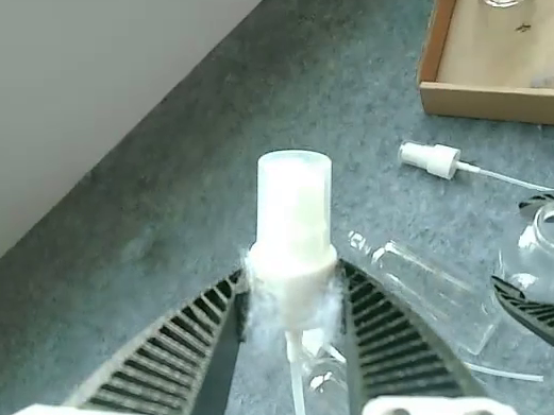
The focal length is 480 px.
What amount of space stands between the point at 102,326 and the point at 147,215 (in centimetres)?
10.8

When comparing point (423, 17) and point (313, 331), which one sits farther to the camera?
point (423, 17)

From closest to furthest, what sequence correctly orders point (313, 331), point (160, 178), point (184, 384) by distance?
point (184, 384) < point (313, 331) < point (160, 178)

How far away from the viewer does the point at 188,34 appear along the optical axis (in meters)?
0.473

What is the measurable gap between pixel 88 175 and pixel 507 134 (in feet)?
1.303

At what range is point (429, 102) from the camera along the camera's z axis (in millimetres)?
368

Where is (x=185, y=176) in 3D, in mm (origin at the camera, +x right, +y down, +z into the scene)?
(-88, -30, 457)

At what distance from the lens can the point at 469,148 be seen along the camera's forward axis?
1.205 feet

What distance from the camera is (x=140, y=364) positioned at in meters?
0.091

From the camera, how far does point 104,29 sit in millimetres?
419

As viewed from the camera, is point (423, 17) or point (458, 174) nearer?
point (458, 174)

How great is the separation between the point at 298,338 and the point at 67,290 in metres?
0.403

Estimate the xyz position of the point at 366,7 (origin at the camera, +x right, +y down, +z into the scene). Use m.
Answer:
(0.083, -0.185, 0.447)

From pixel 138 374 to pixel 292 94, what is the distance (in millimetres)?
382

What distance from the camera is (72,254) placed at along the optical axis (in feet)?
1.558

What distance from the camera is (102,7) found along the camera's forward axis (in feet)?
1.330

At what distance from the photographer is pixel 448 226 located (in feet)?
1.159

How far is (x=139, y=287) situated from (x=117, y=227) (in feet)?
0.228

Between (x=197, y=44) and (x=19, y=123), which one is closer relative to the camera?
(x=19, y=123)

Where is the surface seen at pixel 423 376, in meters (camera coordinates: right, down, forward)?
(0.025, 0.029, 0.083)

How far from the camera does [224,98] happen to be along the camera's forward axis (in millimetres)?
472

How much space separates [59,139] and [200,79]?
152 millimetres

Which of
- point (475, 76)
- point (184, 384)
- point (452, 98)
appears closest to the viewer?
point (184, 384)
